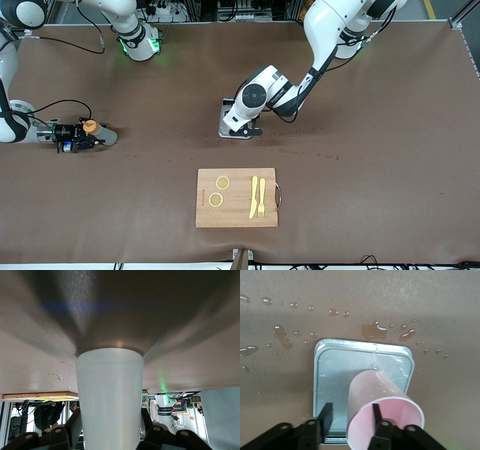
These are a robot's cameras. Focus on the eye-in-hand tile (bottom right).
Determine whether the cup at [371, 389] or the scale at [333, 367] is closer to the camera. It's the cup.
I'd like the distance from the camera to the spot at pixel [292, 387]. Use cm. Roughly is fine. Looks like 24 centimetres.
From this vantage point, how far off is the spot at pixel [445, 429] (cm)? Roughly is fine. Depth: 33 centimetres.
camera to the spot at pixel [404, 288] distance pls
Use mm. It's 206 millimetres away.
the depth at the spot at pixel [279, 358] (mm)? Approximately 222 millimetres.
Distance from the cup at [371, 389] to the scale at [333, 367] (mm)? Looks like 71 millimetres.
